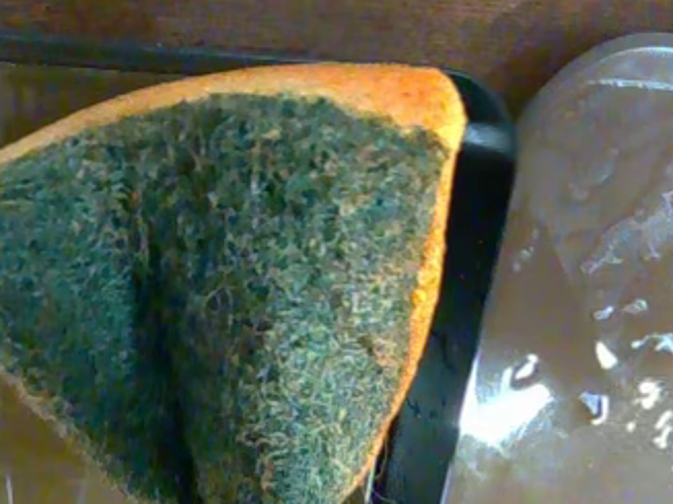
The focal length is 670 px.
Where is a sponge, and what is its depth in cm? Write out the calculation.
Position in the image: (180, 256)
Endpoints: (79, 445), (455, 92)
Apparent size = sqrt((455 - 79)^2 + (445 - 92)^2) = 516 px
True size: about 6.2 cm
Distance = focal length * true size / apparent size = 670 * 6.2 / 516 = 8.1 cm
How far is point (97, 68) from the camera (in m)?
0.176
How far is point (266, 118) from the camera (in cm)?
7.1
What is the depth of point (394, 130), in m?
0.072
